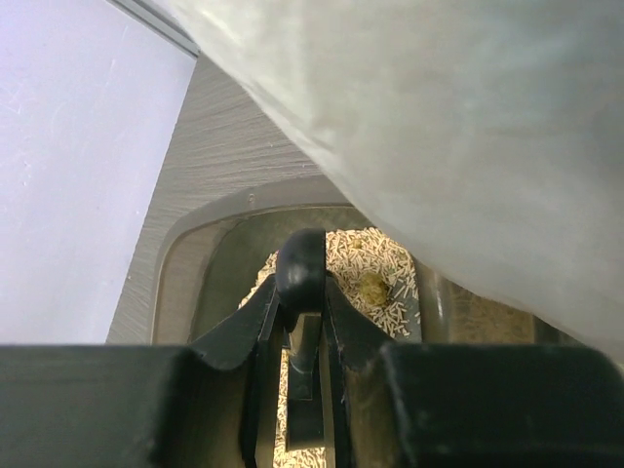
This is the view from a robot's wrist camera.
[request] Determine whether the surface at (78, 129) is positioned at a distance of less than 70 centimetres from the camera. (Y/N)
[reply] Y
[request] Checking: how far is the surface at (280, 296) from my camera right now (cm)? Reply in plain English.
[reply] The distance between the lens and the surface at (280, 296) is 10.9 centimetres.
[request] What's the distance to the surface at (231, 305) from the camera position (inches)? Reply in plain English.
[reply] Relative to the camera, the surface at (231, 305) sits at a depth of 12.4 inches.
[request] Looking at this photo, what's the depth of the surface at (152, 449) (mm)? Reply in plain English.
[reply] The depth of the surface at (152, 449) is 30 millimetres.
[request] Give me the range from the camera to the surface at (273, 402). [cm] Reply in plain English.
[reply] The surface at (273, 402) has a depth from the camera of 9.3 centimetres.
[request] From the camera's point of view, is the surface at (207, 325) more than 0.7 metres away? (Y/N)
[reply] N
